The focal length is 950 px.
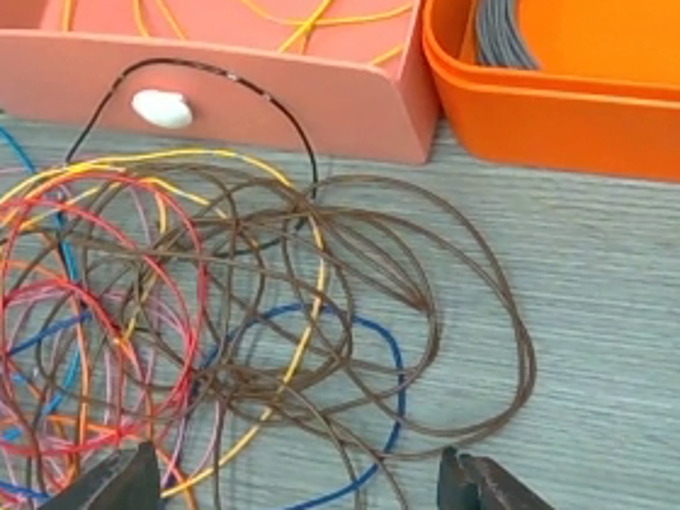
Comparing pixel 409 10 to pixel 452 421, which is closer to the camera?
pixel 452 421

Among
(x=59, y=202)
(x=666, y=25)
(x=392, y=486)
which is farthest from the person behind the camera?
(x=59, y=202)

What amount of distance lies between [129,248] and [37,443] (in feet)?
0.26

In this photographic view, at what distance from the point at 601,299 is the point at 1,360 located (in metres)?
0.22

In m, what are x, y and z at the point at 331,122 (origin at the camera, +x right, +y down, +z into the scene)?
(-0.003, -0.044, 0.329)

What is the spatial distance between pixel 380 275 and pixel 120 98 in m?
0.12

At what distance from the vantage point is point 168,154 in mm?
372

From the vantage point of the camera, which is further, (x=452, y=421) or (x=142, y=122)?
(x=142, y=122)

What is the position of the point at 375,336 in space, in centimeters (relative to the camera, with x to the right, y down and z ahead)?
(1.2, 2.9, 33.0)

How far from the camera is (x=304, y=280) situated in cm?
34.3

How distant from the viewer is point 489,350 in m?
0.32

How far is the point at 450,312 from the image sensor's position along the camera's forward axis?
32.6 centimetres

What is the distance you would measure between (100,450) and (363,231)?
0.12 meters

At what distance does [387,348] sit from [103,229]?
0.12 metres

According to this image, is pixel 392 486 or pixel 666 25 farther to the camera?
pixel 666 25

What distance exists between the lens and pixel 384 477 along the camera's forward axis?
312 mm

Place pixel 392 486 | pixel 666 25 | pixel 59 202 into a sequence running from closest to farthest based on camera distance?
1. pixel 392 486
2. pixel 666 25
3. pixel 59 202

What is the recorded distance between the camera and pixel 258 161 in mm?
361

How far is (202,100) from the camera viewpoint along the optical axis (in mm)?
339

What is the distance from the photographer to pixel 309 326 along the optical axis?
0.33m

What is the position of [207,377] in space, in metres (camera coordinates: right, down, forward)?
(-0.047, 0.044, 0.334)

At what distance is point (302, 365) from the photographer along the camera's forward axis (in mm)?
332

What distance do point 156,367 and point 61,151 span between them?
0.11 meters
